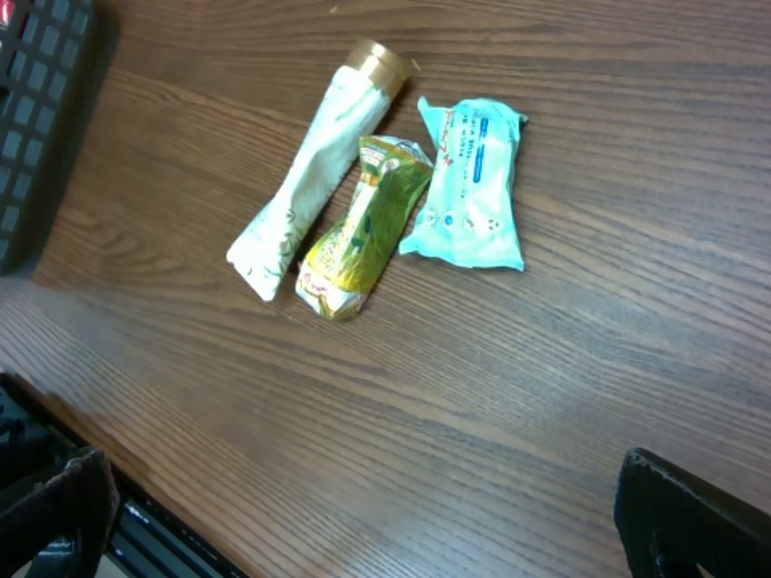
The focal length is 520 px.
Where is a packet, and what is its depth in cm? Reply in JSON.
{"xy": [350, 254], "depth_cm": 37.0}
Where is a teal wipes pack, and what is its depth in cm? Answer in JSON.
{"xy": [465, 230], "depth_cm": 35.9}
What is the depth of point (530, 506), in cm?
34.5
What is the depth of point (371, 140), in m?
0.38
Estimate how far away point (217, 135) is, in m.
0.50
